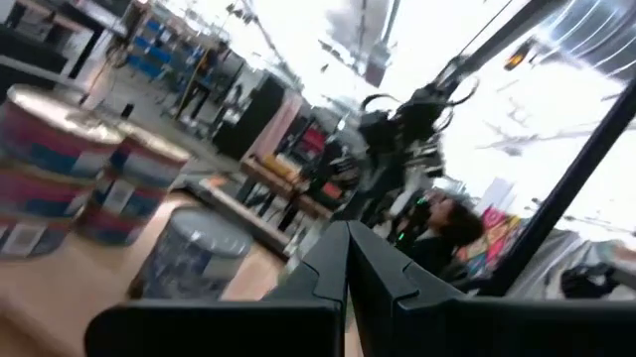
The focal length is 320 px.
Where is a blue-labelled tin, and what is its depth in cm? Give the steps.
Position in the image: (193, 263)
Edge pixels: (157, 241), (228, 282)
Apparent size = sqrt((228 - 157)^2 + (282 - 241)^2) = 82 px
Physical size: about 7.5 cm
Depth = focal length * physical size / apparent size = 320 * 7.5 / 82 = 29.3 cm
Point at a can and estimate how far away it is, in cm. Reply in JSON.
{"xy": [58, 139], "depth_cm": 25.1}
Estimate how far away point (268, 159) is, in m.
2.015
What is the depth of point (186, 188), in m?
0.779
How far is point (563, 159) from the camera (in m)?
3.779
